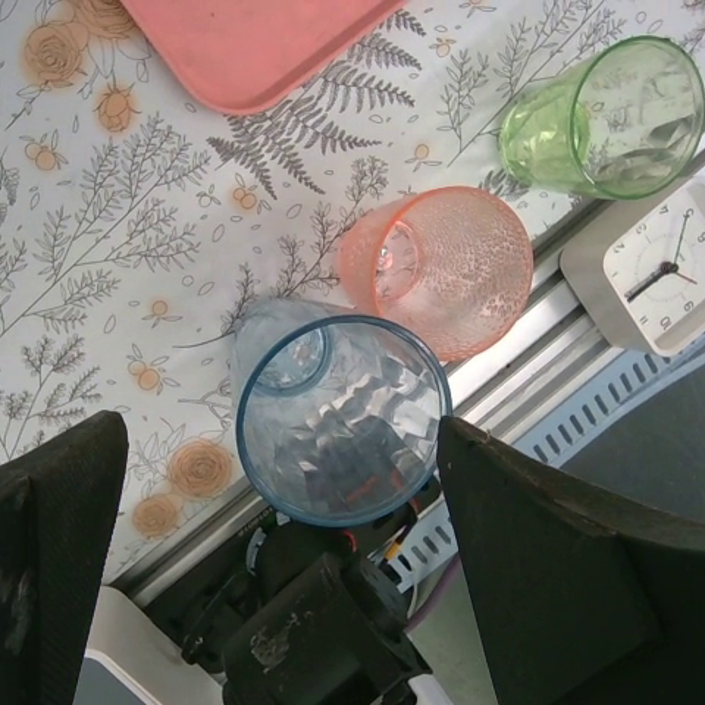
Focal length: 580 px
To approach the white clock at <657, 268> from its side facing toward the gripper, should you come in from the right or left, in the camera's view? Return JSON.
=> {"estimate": "left"}
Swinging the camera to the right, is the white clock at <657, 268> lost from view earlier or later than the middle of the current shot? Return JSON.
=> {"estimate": "later"}
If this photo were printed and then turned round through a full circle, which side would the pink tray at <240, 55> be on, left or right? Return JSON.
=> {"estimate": "left"}
